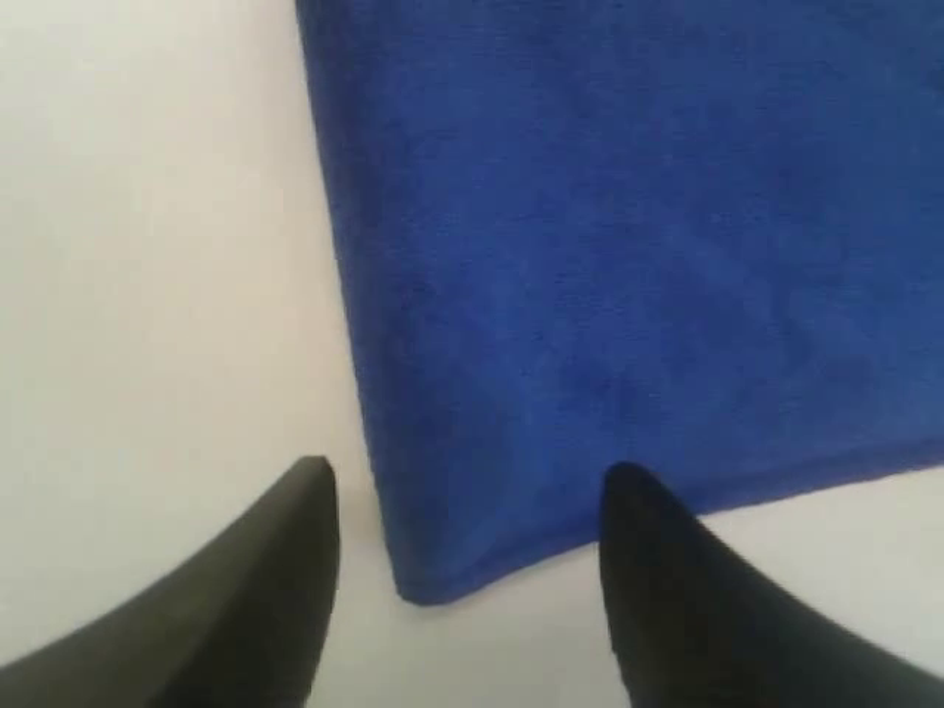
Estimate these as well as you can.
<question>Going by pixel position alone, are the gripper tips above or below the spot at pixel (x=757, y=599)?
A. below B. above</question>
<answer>B. above</answer>
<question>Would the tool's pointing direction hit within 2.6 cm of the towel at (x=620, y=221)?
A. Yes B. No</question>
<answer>B. No</answer>
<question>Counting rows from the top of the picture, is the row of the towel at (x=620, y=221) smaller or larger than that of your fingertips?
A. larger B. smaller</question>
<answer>B. smaller</answer>
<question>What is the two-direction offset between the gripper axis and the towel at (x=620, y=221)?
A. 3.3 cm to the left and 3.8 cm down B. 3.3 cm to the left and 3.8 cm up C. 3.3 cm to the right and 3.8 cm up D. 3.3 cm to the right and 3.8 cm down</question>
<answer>C. 3.3 cm to the right and 3.8 cm up</answer>
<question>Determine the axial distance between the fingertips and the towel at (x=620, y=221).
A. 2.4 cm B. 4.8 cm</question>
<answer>B. 4.8 cm</answer>
